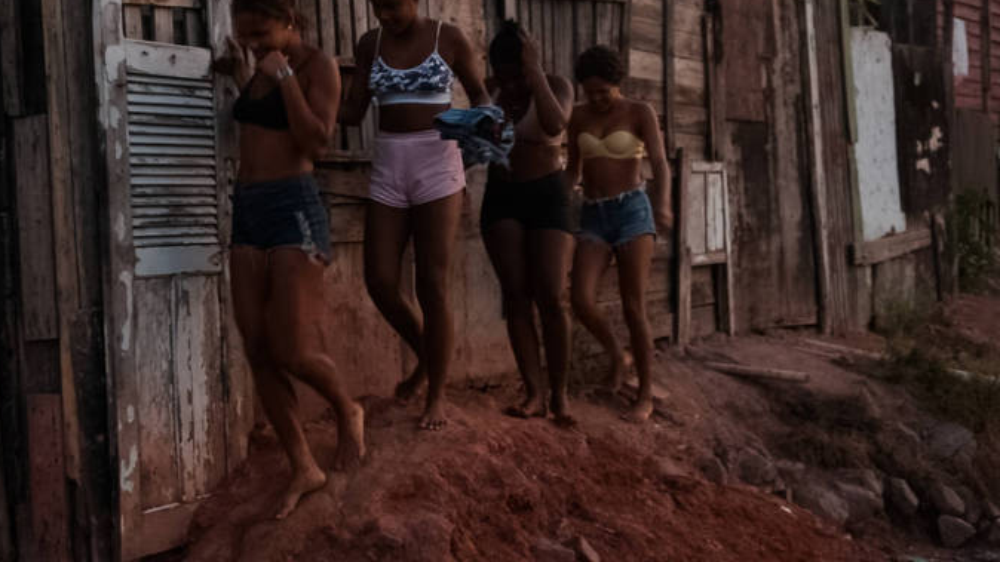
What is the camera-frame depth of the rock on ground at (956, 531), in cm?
636.7
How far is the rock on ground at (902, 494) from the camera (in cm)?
652.3
